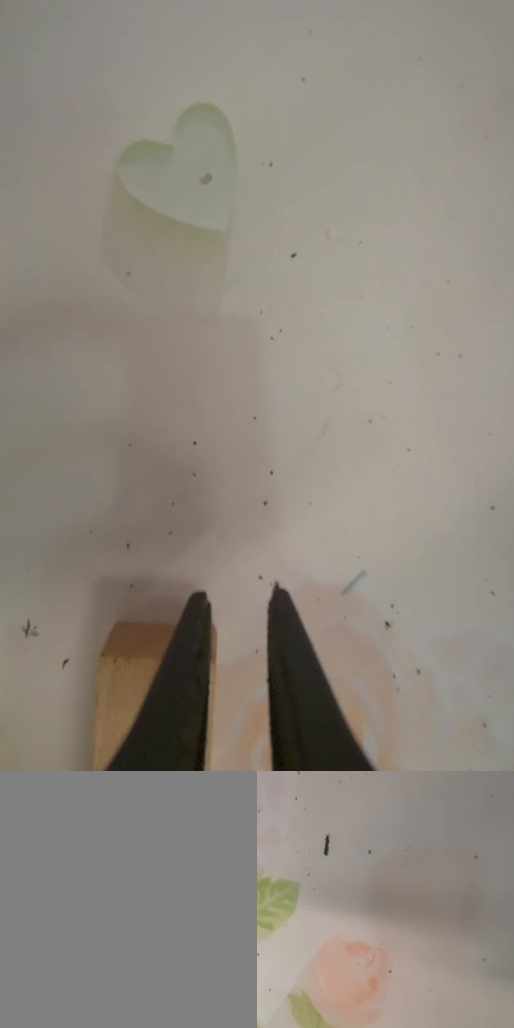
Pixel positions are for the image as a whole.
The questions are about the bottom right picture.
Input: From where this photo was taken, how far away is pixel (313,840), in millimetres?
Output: 150
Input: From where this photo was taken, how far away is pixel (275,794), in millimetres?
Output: 151
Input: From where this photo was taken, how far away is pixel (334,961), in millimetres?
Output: 154
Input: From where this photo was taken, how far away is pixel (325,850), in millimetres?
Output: 150
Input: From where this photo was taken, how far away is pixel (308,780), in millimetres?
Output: 149
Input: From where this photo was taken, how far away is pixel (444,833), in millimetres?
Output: 145
